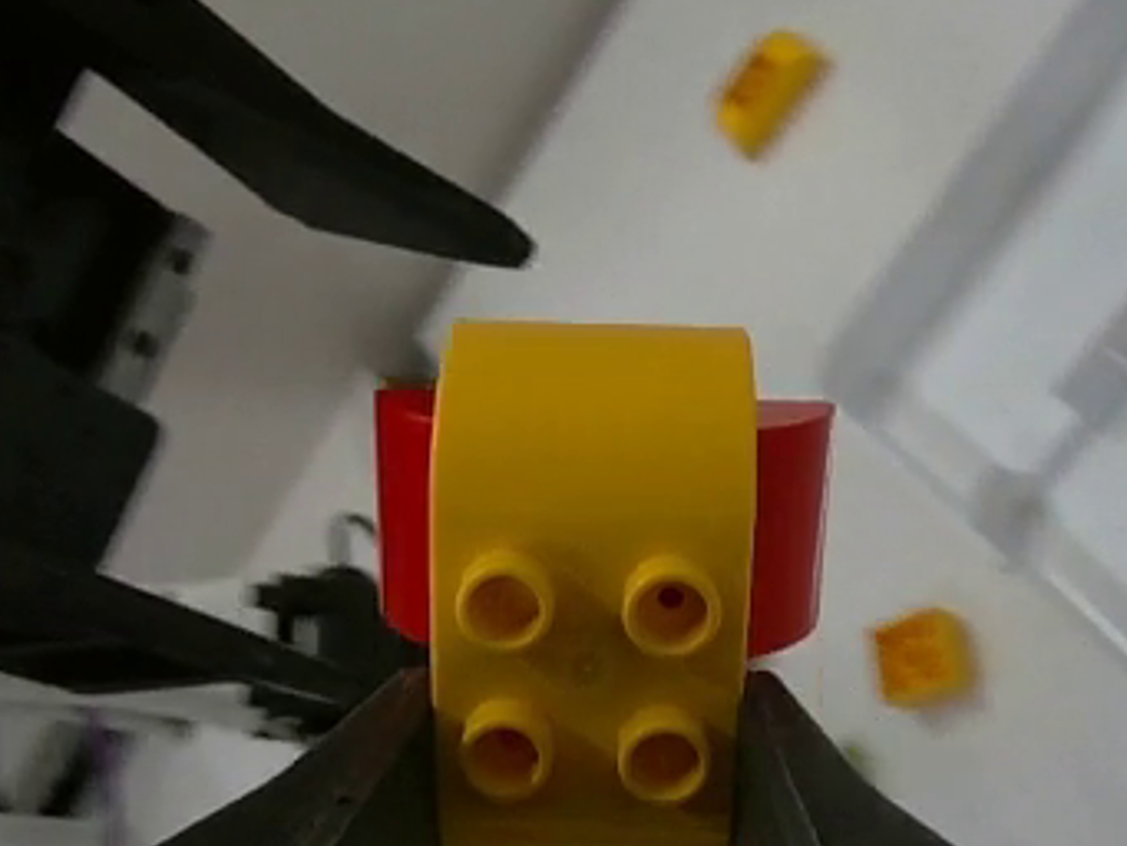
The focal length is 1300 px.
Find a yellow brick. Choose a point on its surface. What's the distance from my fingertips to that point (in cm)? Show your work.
Where the fingertips would meet: at (589, 692), depth ≈ 14.9 cm
Yellow brick: at (586, 596), depth ≈ 12.7 cm
Forward = object depth - fingertip depth = 12.7 - 14.9 = -2.2 cm
Right of the fingertips ≈ 0.1 cm
Down from the fingertips ≈ -1.2 cm
Distance = √(forward² + right² + down²) = √((-2.2)² + 0.1² + (-1.2)²) = 2.5 cm
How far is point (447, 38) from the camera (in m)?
0.78
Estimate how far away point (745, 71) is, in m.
0.67
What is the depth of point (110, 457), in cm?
27.0
